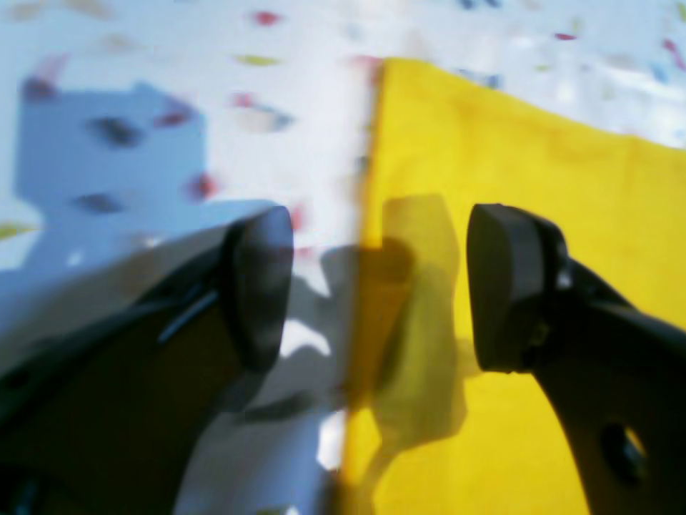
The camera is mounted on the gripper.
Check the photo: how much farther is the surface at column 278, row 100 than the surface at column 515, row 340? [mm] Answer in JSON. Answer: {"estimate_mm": 49}
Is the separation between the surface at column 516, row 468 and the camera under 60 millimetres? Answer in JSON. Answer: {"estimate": false}
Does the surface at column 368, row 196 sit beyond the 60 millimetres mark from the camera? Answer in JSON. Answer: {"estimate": true}
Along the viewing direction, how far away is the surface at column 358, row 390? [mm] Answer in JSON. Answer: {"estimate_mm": 123}
